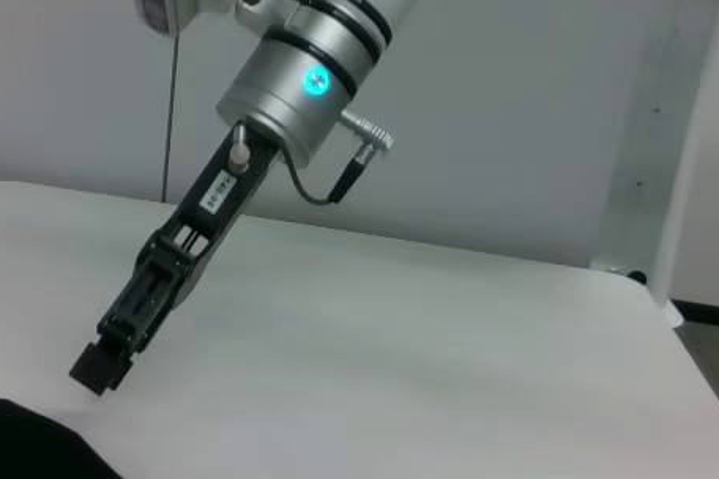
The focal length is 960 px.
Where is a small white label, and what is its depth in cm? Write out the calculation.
Position in the image: (223, 185)
Opposite edges: (207, 208), (229, 174)
Apparent size = sqrt((229 - 207)^2 + (208 - 174)^2) = 40 px
Physical size: about 2.1 cm
Distance from the camera = focal length * physical size / apparent size = 960 * 2.1 / 40 = 50.4 cm
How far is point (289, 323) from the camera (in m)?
0.647
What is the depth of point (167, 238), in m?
0.473
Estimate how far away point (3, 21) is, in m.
0.861
